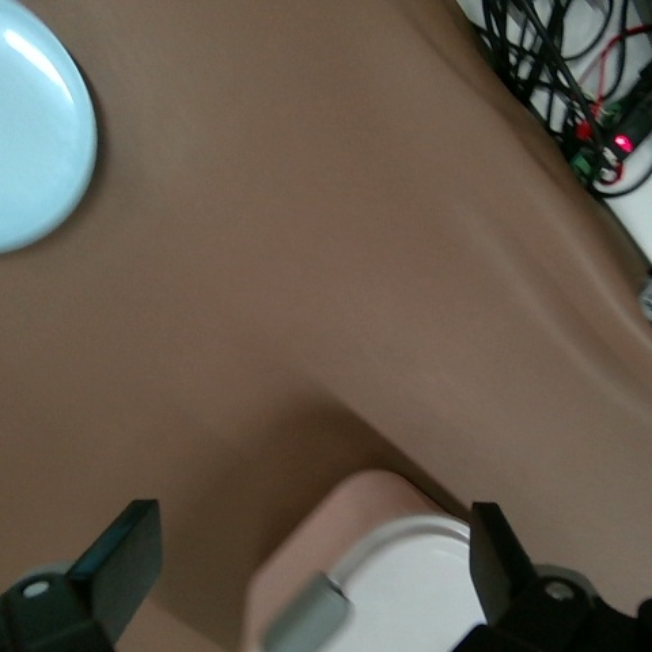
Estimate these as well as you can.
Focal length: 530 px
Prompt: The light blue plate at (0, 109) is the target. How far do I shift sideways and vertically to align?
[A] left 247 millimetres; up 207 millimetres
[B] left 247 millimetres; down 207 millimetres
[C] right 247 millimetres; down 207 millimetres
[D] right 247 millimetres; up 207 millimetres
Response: A

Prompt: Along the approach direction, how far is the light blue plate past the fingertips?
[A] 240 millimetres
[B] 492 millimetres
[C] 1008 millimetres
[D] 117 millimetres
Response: A

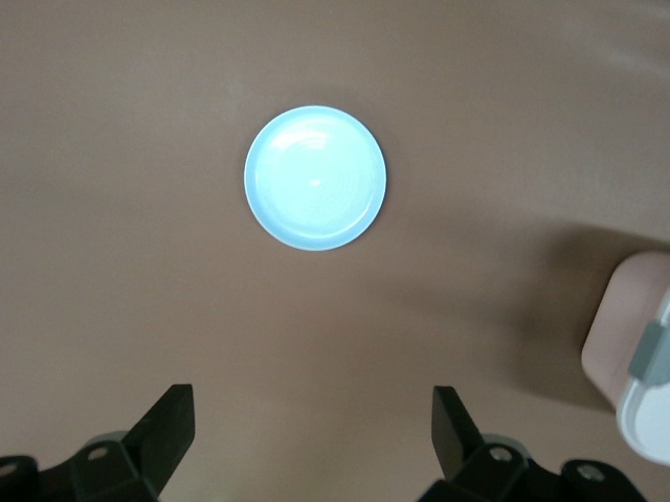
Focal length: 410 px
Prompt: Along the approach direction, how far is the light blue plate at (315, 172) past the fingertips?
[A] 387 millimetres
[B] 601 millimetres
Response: A

